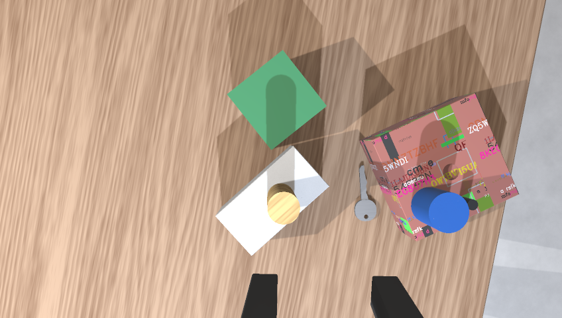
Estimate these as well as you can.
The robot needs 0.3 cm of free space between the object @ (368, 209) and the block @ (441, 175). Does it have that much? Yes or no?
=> yes
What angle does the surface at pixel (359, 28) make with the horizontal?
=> 0°
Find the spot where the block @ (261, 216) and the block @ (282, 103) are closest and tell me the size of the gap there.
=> 0.8 cm
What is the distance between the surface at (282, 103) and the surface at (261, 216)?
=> 9.1 cm
